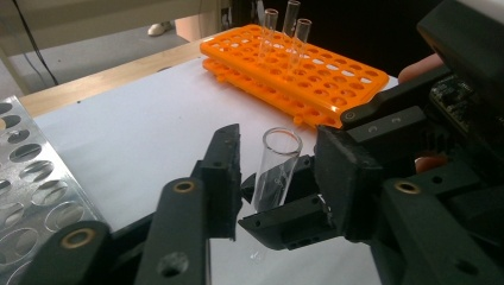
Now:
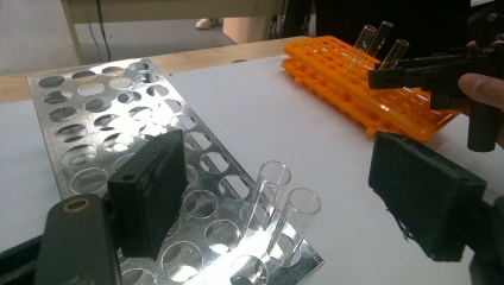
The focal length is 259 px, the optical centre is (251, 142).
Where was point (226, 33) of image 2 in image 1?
[180, 35]
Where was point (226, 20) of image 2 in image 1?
[177, 22]
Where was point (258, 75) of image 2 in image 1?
[180, 82]
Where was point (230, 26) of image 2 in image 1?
[182, 27]
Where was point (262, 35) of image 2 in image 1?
[215, 30]
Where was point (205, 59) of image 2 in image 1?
[125, 75]
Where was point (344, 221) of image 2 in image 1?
hidden
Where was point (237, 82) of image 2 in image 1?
[155, 95]
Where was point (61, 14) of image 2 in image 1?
out of view
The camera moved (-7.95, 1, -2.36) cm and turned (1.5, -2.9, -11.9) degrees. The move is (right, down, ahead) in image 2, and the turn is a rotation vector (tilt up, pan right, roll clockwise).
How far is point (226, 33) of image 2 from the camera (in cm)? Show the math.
Match in image 1: (180, 35)
Lens distortion: small
Corrected for the turn = (180, 35) rotated by (-1.5, 2.9, 11.9) degrees = (217, 33)
Disparity in x = 217 - 226 = -9 px, too small to triangulate
Depth by eye ≈ 232.3 cm
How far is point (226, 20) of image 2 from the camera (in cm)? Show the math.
Match in image 1: (177, 22)
Lens distortion: small
Corrected for the turn = (177, 22) rotated by (-1.5, 2.9, 11.9) degrees = (217, 20)
Disparity in x = 217 - 226 = -9 px, too small to triangulate
Depth by eye ≈ 225.9 cm
